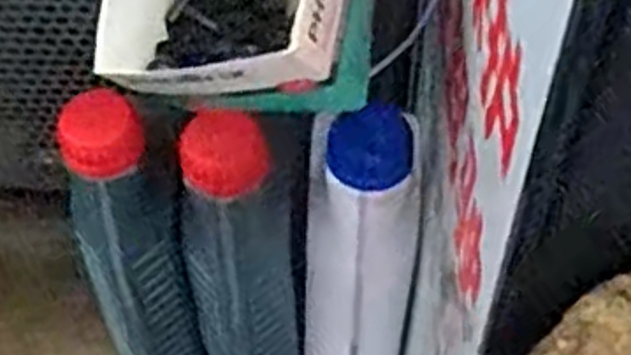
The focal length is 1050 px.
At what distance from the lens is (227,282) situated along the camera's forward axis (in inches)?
25.32

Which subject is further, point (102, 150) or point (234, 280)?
point (234, 280)

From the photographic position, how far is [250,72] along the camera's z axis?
403 mm

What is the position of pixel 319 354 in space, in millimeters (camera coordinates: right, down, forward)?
(2, 118, 699)

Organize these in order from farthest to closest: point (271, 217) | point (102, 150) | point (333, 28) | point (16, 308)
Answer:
point (16, 308) > point (271, 217) > point (102, 150) > point (333, 28)

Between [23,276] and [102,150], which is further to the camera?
[23,276]

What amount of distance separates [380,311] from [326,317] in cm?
3.5

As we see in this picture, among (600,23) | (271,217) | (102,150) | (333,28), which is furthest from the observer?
(271,217)

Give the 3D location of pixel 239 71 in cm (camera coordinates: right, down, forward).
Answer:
(-2.9, -4.1, 40.0)

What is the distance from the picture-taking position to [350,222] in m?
0.594

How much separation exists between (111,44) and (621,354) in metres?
0.234

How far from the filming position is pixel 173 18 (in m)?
0.463

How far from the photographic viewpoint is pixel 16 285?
2.623 feet

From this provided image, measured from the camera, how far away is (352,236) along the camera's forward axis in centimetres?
60.6

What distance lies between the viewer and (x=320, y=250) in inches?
24.89

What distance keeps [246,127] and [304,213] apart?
3.61 inches

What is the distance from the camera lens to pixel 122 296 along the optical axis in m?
0.672

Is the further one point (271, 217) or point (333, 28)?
point (271, 217)

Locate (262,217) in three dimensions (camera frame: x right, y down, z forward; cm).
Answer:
(-3.1, 2.3, 61.0)

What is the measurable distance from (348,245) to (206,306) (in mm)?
108

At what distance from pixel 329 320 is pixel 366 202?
0.436 ft

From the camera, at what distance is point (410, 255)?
62.8 cm

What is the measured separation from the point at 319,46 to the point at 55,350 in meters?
0.464
